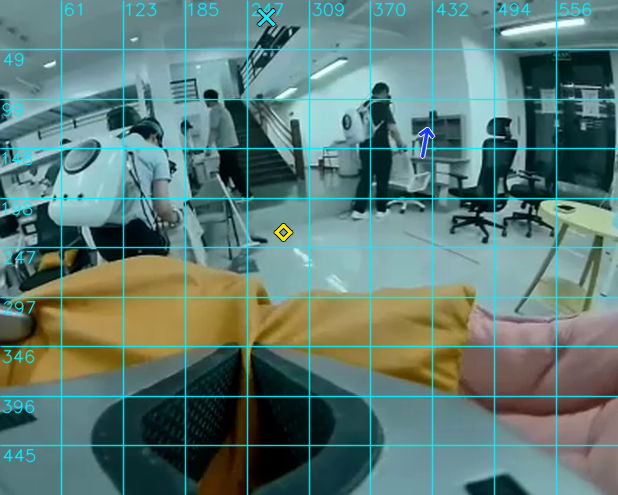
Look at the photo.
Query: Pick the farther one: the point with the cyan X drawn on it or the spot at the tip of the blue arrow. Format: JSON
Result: {"value": "spot at the tip of the blue arrow"}
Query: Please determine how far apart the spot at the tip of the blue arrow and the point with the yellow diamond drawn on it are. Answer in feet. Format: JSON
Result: {"value_ft": 8.7}
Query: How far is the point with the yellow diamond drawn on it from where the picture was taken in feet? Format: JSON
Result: {"value_ft": 9.4}
